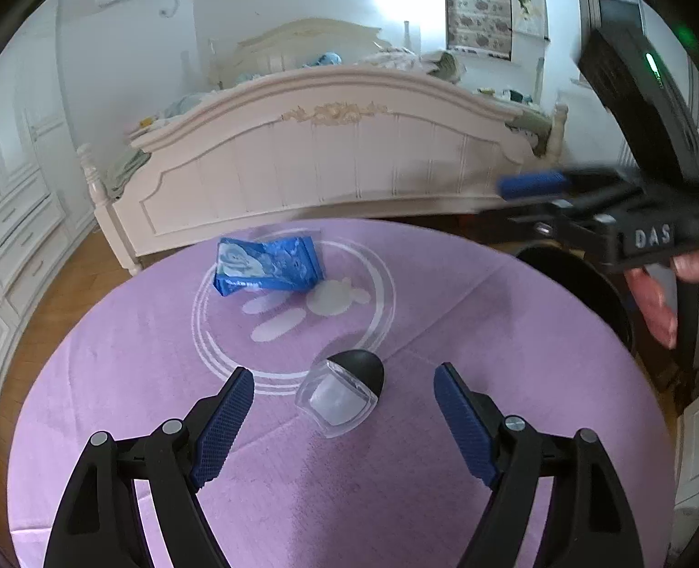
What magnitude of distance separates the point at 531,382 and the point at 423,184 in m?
0.943

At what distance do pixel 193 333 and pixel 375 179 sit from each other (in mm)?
880

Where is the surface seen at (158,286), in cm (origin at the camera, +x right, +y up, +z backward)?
(-16.9, 0.0, -20.9)

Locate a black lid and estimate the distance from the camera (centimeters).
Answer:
(363, 367), 14.9 centimeters

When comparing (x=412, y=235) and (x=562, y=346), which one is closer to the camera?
(x=562, y=346)

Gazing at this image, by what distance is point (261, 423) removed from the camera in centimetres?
13.4

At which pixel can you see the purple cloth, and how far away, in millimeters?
(304, 493), 106 millimeters

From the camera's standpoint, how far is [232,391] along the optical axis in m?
0.091

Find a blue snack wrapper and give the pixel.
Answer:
(268, 267)

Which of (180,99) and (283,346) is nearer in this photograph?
(283,346)

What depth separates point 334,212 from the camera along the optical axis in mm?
1003

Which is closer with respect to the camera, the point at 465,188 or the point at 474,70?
the point at 465,188

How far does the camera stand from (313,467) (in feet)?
0.383

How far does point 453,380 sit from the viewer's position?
97 millimetres

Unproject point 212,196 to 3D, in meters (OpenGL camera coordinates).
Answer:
(-0.474, 0.310, -0.872)

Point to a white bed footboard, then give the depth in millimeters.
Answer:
[328,165], 871 millimeters

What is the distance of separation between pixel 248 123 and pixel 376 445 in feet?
2.901

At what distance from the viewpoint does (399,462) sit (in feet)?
0.384

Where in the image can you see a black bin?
[587,292]

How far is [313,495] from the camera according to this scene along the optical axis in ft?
0.347

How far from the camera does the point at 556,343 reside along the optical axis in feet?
0.508

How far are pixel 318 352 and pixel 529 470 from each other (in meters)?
0.135
